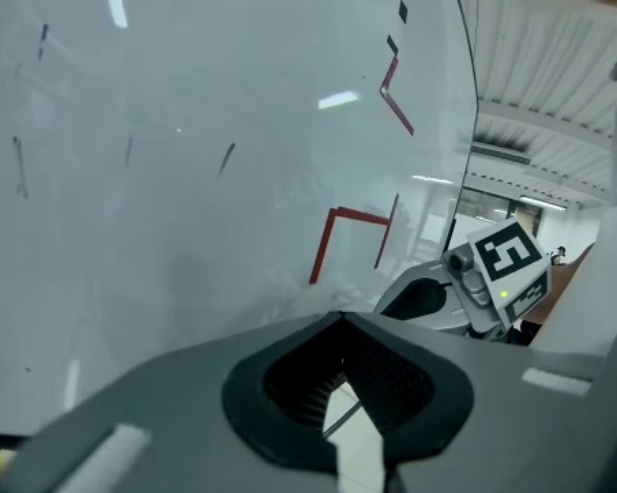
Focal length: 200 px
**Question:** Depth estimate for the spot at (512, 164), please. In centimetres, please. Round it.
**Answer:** Maybe 216 centimetres.

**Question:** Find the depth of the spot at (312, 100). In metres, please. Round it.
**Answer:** Looks like 0.13 metres.

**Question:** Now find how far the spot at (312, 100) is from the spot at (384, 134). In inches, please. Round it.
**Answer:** Around 5 inches.

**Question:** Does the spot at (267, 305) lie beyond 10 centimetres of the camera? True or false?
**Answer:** true

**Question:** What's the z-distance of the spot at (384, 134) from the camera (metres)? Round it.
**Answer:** That's 0.21 metres.

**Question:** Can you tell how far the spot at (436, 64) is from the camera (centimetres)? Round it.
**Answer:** It's about 24 centimetres away.

